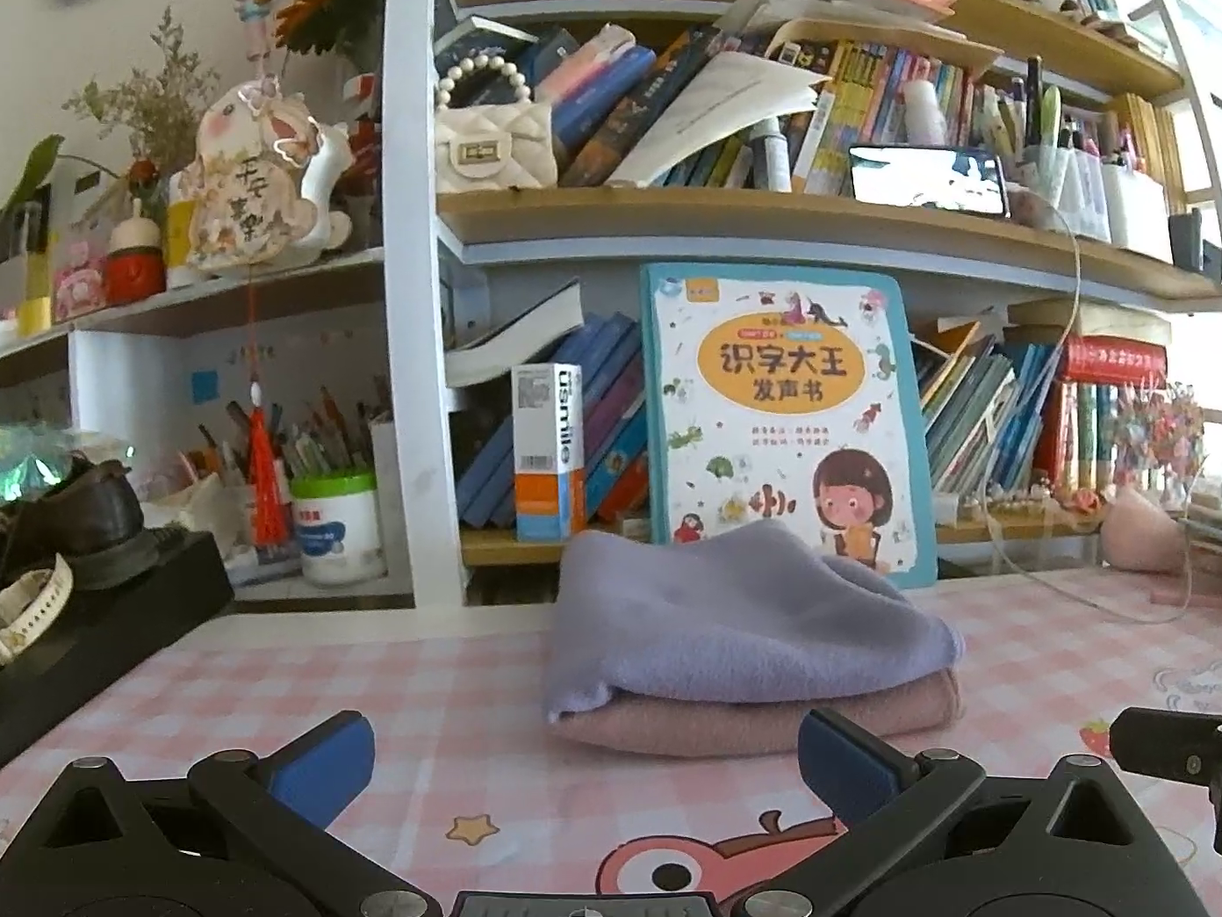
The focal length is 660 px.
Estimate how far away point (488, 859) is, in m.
0.221
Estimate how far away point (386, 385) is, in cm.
65.9
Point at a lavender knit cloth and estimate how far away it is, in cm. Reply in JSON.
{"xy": [686, 646], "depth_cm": 27.2}
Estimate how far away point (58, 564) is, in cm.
36.9
